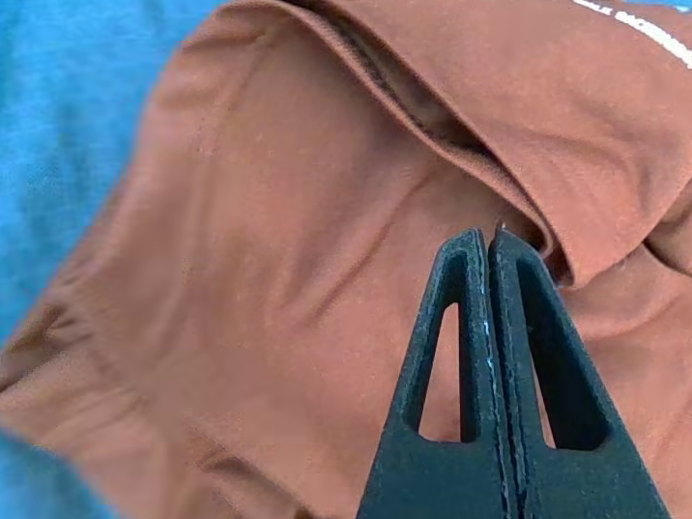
(1) Estimate the distance that separates the garment located at (274, 208) and the point at (677, 380).
Solution: 6.1 inches
(2) camera to the point at (677, 380) distance pls
Solution: 8.4 inches
(3) how far is it the point at (574, 109) to the point at (243, 339)
Solution: 4.8 inches
(4) What is the depth value of the garment located at (274, 208)?
Solution: 7.8 inches
(5) Guess how far the point at (243, 339) is from the lens.
Solution: 7.3 inches
(6) Depth of the point at (574, 109) from the viewer?
Solution: 7.4 inches
(7) From the camera, how far is the point at (116, 214)?
Solution: 6.9 inches
